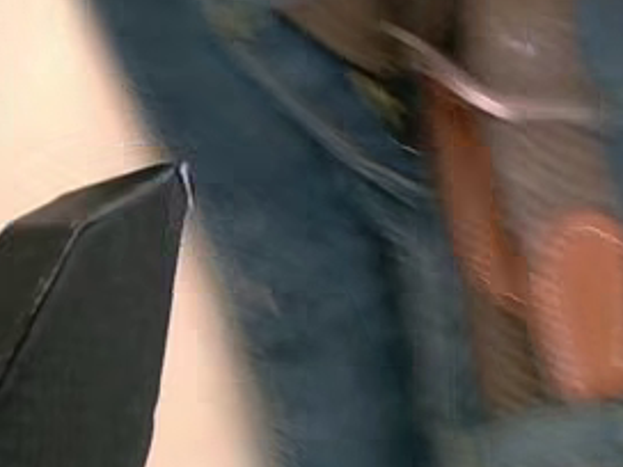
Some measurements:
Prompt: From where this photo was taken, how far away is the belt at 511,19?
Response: 19.3 centimetres.

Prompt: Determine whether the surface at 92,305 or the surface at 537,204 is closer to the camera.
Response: The surface at 92,305.

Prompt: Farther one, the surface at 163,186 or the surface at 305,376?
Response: The surface at 305,376.

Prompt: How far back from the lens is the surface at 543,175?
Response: 18.8 centimetres.

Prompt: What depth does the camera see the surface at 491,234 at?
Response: 18.7 centimetres.

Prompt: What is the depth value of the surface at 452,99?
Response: 19.2 centimetres.

